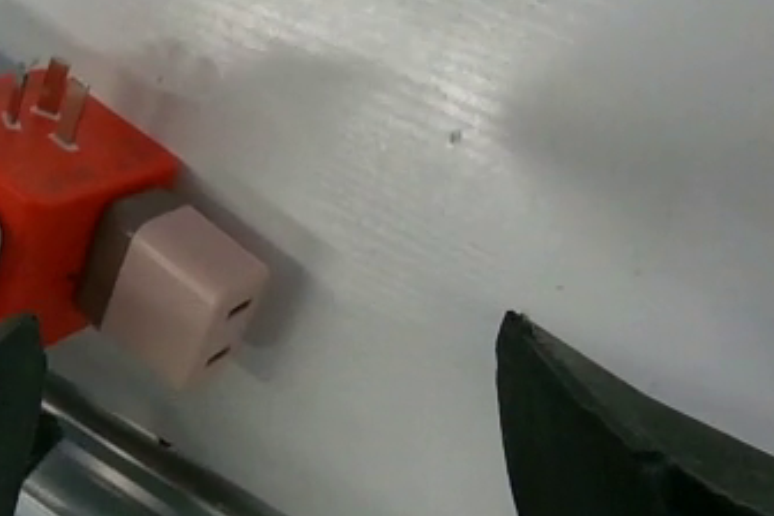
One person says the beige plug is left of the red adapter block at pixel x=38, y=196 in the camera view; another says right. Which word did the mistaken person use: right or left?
left

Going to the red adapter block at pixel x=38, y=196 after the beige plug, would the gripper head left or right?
left

